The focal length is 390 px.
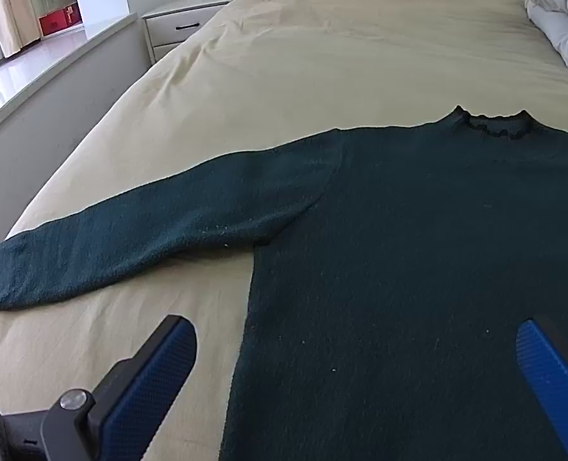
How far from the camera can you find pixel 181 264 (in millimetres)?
311

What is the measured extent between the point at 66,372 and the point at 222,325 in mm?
132

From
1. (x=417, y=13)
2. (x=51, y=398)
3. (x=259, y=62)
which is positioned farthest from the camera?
(x=417, y=13)

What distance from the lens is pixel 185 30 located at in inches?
62.99

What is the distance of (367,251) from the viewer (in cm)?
28.8

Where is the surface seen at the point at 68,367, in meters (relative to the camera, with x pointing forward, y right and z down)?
(0.252, -0.168, 0.104)

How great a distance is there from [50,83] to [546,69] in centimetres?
148.6

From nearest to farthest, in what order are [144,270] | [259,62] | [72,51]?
[144,270], [259,62], [72,51]

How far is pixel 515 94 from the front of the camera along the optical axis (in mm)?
451

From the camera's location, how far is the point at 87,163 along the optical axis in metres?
0.460

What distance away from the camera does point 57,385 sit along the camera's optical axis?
0.241 metres

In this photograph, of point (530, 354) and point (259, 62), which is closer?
point (530, 354)

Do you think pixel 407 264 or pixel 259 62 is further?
pixel 259 62

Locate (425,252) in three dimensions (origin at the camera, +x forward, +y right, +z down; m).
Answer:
(0.278, 0.105, 0.017)

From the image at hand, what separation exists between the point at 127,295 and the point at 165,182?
0.435 feet

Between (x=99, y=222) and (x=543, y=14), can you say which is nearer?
(x=99, y=222)

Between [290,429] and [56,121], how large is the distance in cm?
142.0

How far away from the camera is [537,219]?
279 mm

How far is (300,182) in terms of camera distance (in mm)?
352

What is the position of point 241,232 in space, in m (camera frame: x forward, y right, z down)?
(0.312, -0.035, 0.002)

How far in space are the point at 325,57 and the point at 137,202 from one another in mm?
410

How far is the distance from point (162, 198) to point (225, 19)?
2.464ft

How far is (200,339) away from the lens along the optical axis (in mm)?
261
